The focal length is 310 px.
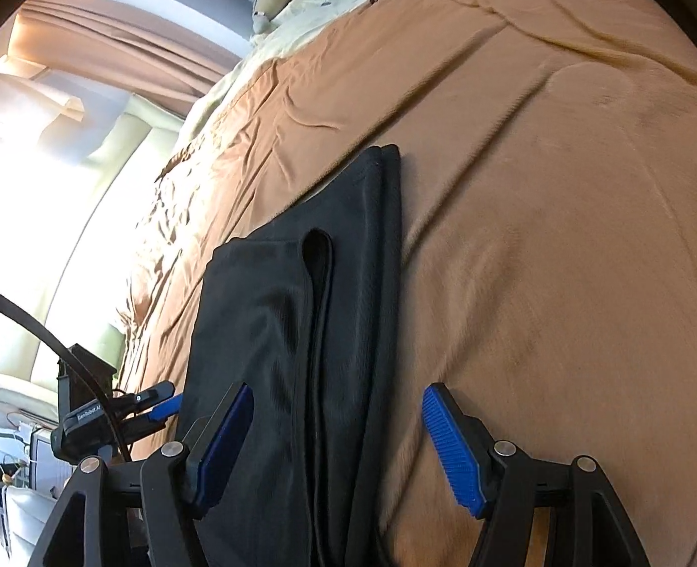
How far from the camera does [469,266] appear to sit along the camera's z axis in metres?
0.12

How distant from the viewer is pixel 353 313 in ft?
0.45

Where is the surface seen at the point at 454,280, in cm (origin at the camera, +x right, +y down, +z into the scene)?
(4.2, -0.1, 12.0)

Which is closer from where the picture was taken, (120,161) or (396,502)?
(396,502)

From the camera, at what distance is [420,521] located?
0.283ft

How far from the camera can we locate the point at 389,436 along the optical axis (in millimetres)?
110

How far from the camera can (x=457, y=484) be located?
6.3cm

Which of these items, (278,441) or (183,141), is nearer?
(278,441)

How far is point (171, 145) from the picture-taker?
1318mm

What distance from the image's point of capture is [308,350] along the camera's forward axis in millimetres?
144

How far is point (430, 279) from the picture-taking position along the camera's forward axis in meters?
0.13

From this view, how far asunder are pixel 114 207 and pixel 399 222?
53.27 inches

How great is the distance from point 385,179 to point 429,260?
0.06 meters

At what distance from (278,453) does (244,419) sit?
2.66 inches

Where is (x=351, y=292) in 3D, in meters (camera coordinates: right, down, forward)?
(0.001, 0.004, 0.144)

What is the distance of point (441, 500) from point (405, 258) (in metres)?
0.10

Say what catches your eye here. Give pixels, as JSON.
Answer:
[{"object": "folded dark garment", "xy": [292, 320]}]

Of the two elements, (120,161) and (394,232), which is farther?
(120,161)
